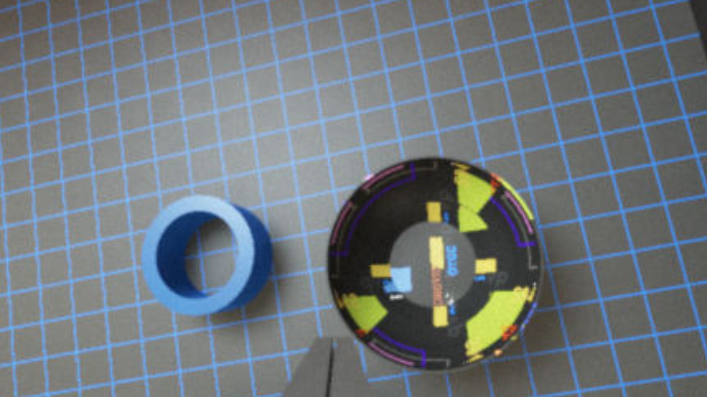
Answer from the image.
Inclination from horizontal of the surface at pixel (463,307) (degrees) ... 47°
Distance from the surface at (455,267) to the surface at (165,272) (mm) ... 256 millimeters
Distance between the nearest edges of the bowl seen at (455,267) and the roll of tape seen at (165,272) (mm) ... 72 millimeters
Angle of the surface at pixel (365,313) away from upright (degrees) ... 30°
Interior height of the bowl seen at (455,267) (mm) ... 68 millimeters
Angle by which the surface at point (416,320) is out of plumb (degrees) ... 40°
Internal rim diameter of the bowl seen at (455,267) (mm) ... 157 millimeters
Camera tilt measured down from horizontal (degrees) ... 76°
